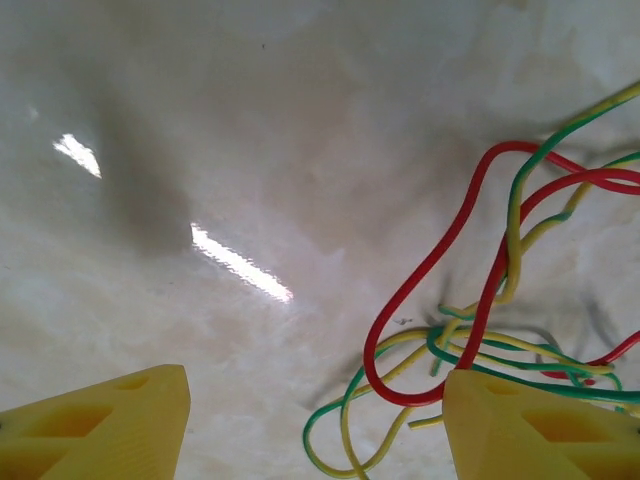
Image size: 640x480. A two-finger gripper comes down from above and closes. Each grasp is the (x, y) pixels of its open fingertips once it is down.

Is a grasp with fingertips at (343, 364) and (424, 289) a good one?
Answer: Yes

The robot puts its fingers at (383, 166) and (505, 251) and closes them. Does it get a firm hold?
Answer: No

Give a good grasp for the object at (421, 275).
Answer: [[364, 291], [422, 335]]

